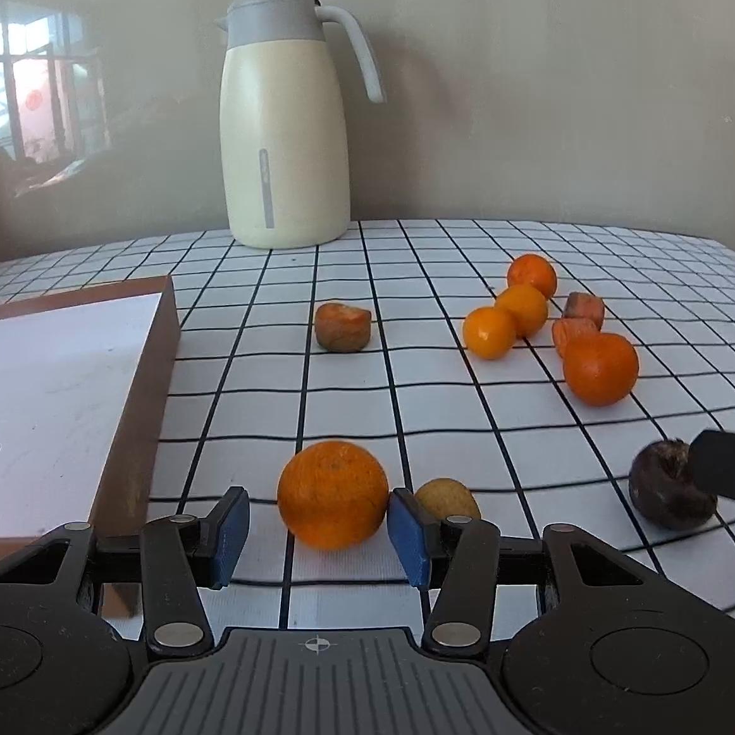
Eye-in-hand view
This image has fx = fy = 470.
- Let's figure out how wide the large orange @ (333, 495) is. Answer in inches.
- 1.4in
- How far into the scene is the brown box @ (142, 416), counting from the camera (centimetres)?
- 19.7cm
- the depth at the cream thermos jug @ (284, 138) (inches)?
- 16.0in
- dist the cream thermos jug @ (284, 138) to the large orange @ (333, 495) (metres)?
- 0.379m
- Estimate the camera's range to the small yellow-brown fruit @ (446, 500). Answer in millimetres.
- 144mm
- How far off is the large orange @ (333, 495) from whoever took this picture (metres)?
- 0.139m
